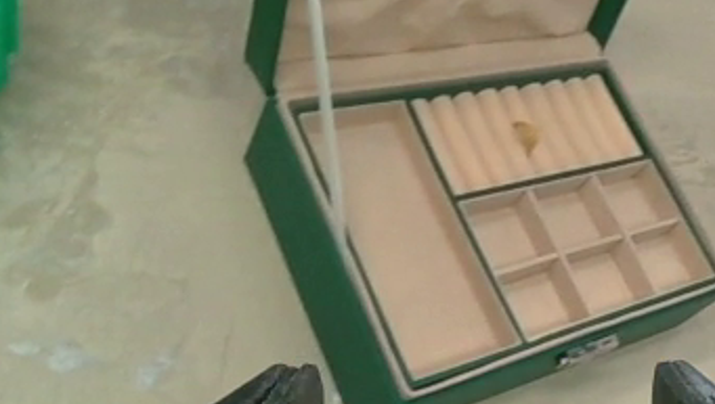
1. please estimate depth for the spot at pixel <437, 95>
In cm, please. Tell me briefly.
Estimated at 50.5 centimetres.
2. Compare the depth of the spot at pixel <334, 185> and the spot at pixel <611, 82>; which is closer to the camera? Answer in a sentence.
Pretty sure it's the spot at pixel <334, 185>.
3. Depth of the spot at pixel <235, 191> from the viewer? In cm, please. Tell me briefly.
Close to 50.1 centimetres.
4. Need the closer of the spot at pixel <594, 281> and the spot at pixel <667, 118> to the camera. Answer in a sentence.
I'd say the spot at pixel <594, 281>.
